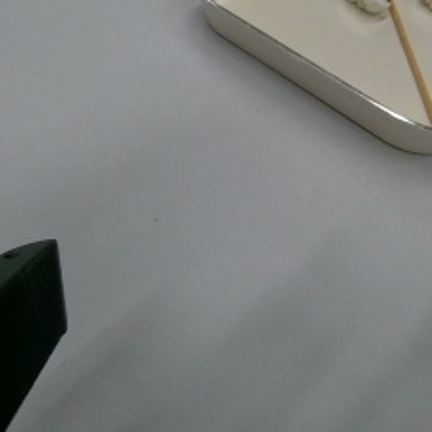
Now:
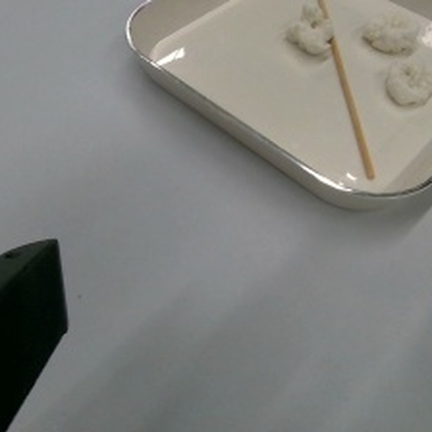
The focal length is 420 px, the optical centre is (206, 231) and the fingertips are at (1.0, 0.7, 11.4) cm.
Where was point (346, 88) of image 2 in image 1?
[406, 44]
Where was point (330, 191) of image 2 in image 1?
[402, 129]
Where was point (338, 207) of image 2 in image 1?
[404, 151]
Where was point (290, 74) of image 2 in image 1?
[350, 30]
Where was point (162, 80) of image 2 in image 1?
[230, 26]
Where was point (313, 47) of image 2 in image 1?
[373, 5]
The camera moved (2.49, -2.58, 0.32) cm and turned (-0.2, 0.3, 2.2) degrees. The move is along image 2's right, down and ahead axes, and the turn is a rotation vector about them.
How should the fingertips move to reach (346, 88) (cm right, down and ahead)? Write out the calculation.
In image 1: (406, 44)
Lens distortion: small
Corrected for the turn = (406, 44) rotated by (0.2, -0.3, -2.2) degrees = (396, 35)
Disparity in y = 35 - 88 = -53 px
Pixels from centre = 35 - 231 = -196 px
Depth = (focal length * move down - pixels from centre * move ahead) / disparity = (420 * (-2.58) - (-196) * 0.32) / (-53) = (-1083.6 - (-62.72)) / (-53) = -1020.88 / (-53) = 19.3 cm
Right of the camera = (x - centre x) * depth / focal length = (346 - 206) * 19.3 / 420 = 6.4 cm
Down from the camera = (y - centre y) * depth / focal length = (88 - 231) * 19.3 / 420 = -6.6 cm
From the fingertips = (right, down, depth) - fingertips = (6.4, -6.6, 19.3) - (1.0, 0.7, 11.4) = (5.4, -7.3, 7.9) cm
Would the fingertips close on that exact spot? no
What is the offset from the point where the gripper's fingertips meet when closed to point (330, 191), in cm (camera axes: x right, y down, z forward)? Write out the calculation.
In image 1: (402, 129)
Lens distortion: small
Corrected for the turn = (402, 129) rotated by (0.2, -0.3, -2.2) degrees = (395, 120)
Disparity in y = 120 - 191 = -71 px
Pixels from centre = 120 - 231 = -111 px
Depth = (focal length * move down - pixels from centre * move ahead) / disparity = (420 * (-2.58) - (-111) * 0.32) / (-71) = (-1083.6 - (-35.52)) / (-71) = -1048.08 / (-71) = 14.8 cm
Right of the camera = (x - centre x) * depth / focal length = (330 - 206) * 14.8 / 420 = 4.4 cm
Down from the camera = (y - centre y) * depth / focal length = (191 - 231) * 14.8 / 420 = -1.4 cm
From the fingertips = (right, down, depth) - fingertips = (4.4, -1.4, 14.8) - (1.0, 0.7, 11.4) = (3.4, -2.1, 3.4) cm
Would the fingertips close on that exact spot? no
